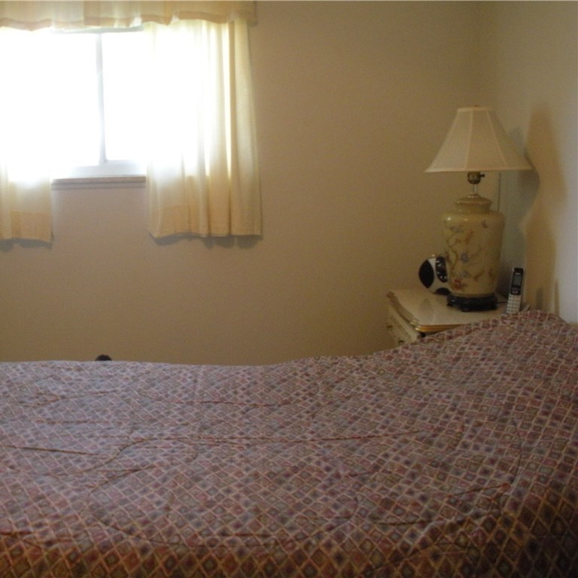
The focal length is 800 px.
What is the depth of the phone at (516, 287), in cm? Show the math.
Edge pixels: (519, 267), (512, 314)
Real span across the view: about 16.6 cm
Span in the image = sqrt((519 - 512)^2 + (314 - 267)^2) = 48 px
Depth = focal length * real span / span in the image = 800 * 16.6 / 48 = 276.7 cm
